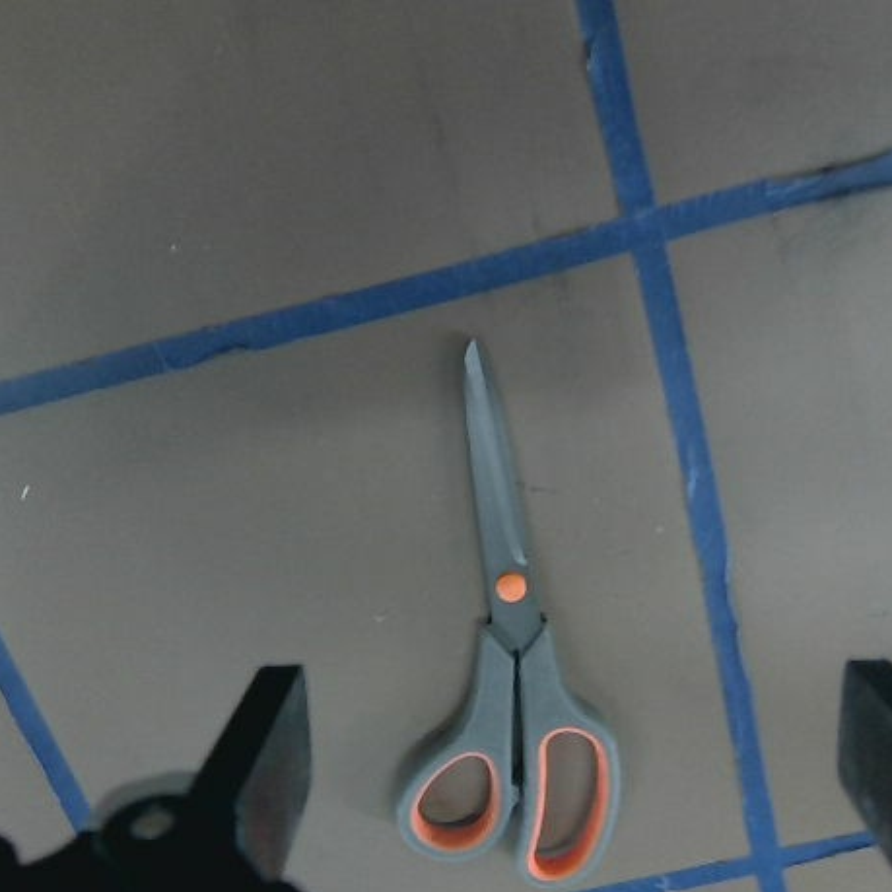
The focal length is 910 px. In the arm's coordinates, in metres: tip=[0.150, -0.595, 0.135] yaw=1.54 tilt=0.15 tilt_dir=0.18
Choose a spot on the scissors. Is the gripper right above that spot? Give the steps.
Scissors: pixel (521, 708)
Spot straight below the gripper: (541, 445)
Error right in the picture: about -0.007 m
Error up in the picture: about -0.091 m
Picture right, in the arm's axes = (cos(yaw), sin(yaw)) = (cos(1.54), sin(1.54)) = (0.031, 1.000)
Picture up, in the arm's axes = (-sin(yaw), cos(yaw)) = (-1.000, 0.031)
Move = error right * picture right + error up * picture up = -0.007 * (0.031, 1.000) + (-0.091) * (-1.000, 0.031) = (0.091, -0.010) m
Goal = tip + move = (0.150, -0.595) + (0.091, -0.010) = (0.241, -0.605) m
Distance to move = sqrt(0.091^2 + (-0.010)^2) = 0.092 m
Lined up (within 0.02 m)? 0.092 >= 0.02, so no
